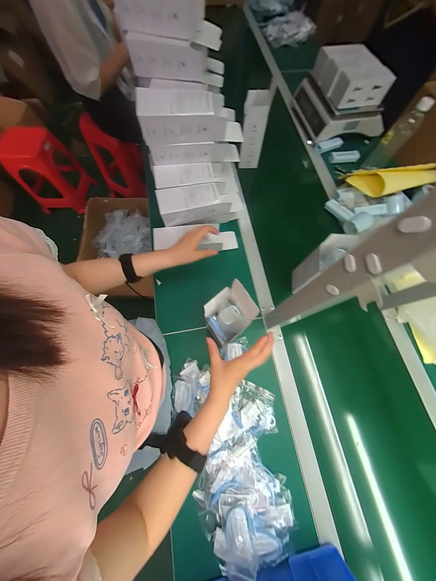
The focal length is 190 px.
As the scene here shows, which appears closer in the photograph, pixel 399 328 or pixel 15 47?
pixel 399 328

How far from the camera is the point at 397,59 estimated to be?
2.563 ft

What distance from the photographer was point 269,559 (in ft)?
1.21

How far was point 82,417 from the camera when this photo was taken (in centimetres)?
16.6

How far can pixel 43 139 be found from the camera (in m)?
1.17

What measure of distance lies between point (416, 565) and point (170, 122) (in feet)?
4.07

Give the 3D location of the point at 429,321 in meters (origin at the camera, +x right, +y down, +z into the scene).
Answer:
(0.554, 0.081, 0.494)

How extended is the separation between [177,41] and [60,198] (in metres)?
1.39

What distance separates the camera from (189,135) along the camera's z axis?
0.45 metres

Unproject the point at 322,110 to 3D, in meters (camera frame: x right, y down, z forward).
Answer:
(0.443, -0.767, 0.801)

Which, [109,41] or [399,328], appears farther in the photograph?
[109,41]

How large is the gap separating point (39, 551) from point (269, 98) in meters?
0.90

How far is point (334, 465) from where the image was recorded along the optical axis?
431 millimetres

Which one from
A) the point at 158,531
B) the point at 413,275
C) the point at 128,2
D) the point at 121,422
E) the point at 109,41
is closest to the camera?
the point at 121,422

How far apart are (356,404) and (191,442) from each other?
2.622 feet

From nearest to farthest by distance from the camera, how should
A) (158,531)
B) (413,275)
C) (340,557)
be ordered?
1. (158,531)
2. (340,557)
3. (413,275)

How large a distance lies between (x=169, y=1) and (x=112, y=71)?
0.65 m

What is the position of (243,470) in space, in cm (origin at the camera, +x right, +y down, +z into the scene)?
(5.5, 39.3, 41.2)

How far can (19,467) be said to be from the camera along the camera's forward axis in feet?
0.37

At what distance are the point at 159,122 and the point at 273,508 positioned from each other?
0.84m

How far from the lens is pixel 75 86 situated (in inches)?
32.18

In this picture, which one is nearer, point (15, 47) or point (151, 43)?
point (151, 43)

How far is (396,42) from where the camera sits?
74.3 centimetres
